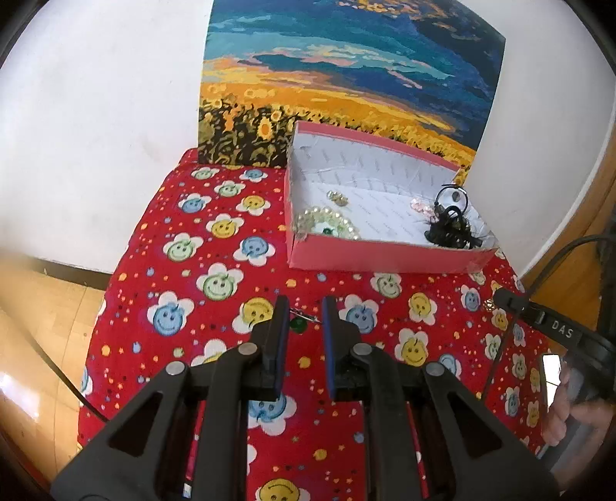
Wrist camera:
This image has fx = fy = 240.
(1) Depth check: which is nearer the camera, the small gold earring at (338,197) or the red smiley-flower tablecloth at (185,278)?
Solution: the red smiley-flower tablecloth
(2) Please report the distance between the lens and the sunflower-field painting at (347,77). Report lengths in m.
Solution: around 0.266 m
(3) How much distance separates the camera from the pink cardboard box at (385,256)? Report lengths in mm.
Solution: around 212 mm
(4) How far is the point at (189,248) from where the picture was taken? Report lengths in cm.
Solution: around 21.1 cm
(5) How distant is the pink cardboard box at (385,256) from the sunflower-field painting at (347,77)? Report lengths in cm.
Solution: around 25.2 cm
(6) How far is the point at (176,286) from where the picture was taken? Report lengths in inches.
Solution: around 7.1 in
